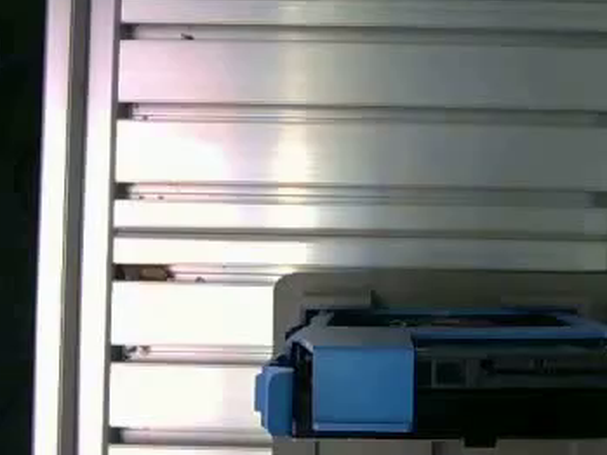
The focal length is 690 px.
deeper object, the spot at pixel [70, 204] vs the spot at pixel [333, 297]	the spot at pixel [70, 204]
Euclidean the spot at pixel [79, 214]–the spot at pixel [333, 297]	14 cm
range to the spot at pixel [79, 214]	36 cm
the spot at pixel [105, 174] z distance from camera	35 cm
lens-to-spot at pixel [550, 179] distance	33 cm
